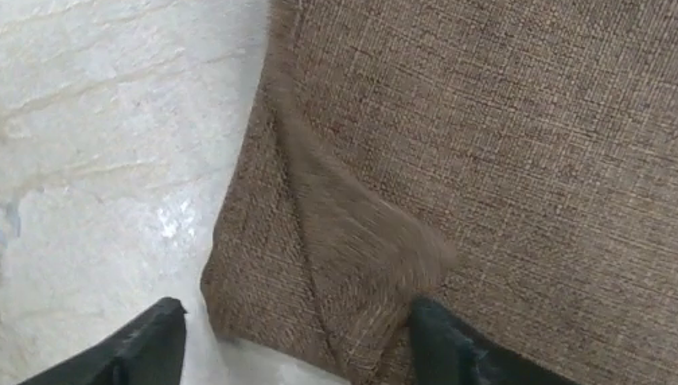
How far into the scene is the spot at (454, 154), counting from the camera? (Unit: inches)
5.7 inches.

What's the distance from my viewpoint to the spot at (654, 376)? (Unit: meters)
0.138 meters.

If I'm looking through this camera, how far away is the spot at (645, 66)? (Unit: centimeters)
14.2 centimeters.

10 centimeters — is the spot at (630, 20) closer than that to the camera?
No.

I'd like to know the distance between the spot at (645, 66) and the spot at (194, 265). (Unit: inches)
4.9 inches.

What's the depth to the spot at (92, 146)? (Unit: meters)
0.167 meters.

